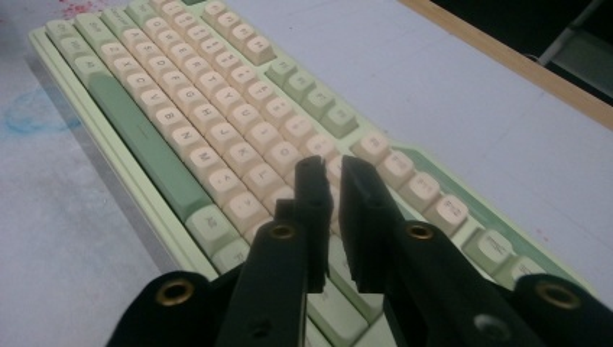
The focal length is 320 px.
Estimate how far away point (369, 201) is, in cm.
7.9
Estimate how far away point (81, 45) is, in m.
0.211
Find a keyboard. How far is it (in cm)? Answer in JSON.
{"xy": [206, 112], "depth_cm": 19.2}
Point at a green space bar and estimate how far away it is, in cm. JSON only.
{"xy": [181, 191], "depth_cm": 16.0}
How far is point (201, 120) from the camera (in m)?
0.187
